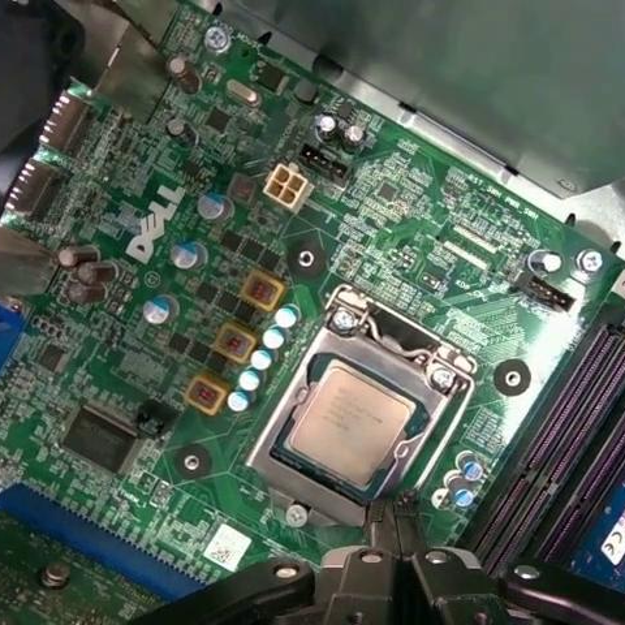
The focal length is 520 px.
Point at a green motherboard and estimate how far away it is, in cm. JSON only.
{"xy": [401, 224], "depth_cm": 16.0}
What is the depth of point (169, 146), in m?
0.158
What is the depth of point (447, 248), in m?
0.161
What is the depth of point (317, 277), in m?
0.161
